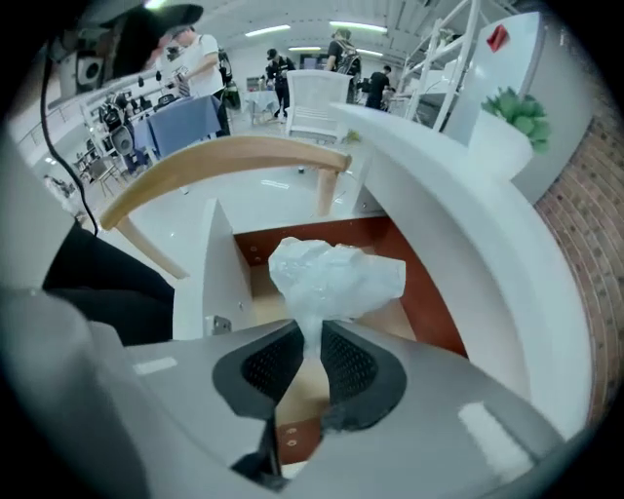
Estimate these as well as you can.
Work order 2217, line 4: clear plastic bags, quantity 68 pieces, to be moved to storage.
Q: Say how far the drawer @ (219,277) is from pixel (248,214).
A: approximately 132.5 centimetres
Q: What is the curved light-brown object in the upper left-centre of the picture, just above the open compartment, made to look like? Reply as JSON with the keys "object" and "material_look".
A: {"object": "chair back or armrest", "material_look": "wood"}
Q: I'm trying to tell which is farther from the camera, the drawer @ (219,277) or pixel (248,214).
A: pixel (248,214)
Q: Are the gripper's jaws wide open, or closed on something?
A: Closed on something
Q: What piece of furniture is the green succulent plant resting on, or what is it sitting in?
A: A white pot
Q: Is pixel (429,312) less than 40 centimetres away from where the picture was taken?
A: yep
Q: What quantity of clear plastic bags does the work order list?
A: 68 pieces
